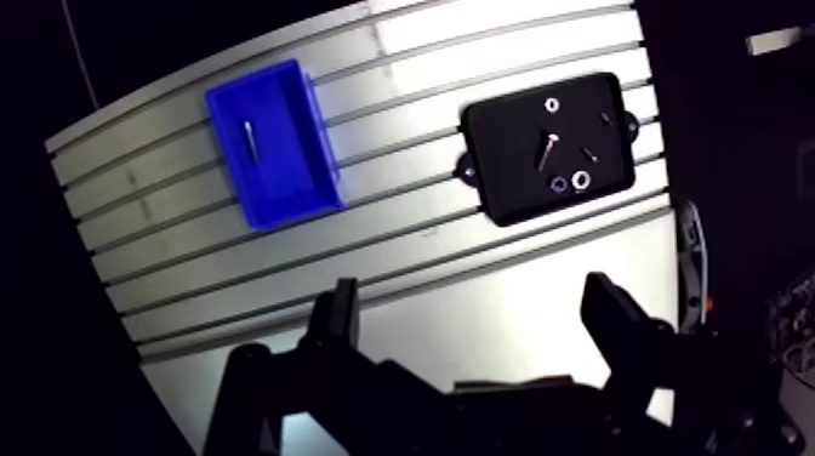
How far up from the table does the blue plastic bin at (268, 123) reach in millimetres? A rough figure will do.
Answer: It stands 76 millimetres high.
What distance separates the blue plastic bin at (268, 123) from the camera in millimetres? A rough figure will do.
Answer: Its depth is about 513 millimetres.
